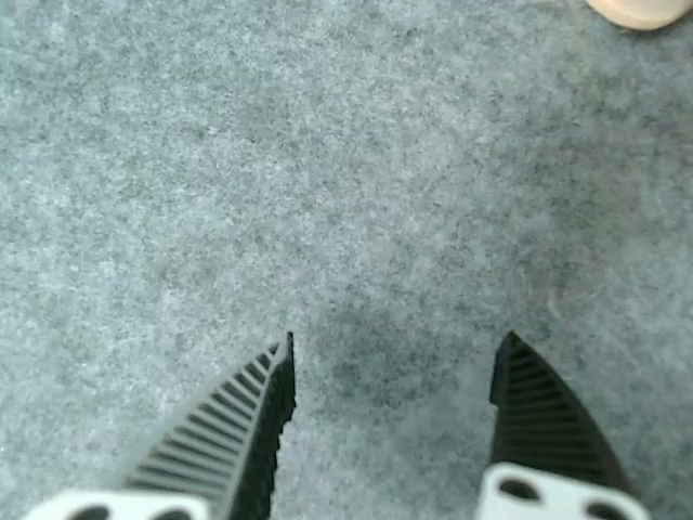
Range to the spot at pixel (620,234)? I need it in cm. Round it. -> I'd say 15 cm.
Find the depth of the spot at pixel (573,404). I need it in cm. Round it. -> Looks like 9 cm.
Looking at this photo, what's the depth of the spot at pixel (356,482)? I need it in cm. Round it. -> I'd say 15 cm.
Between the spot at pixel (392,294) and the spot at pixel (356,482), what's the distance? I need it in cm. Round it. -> It comes to 6 cm.
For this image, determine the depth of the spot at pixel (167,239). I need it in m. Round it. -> That's 0.15 m.
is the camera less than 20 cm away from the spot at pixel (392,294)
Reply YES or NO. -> YES.
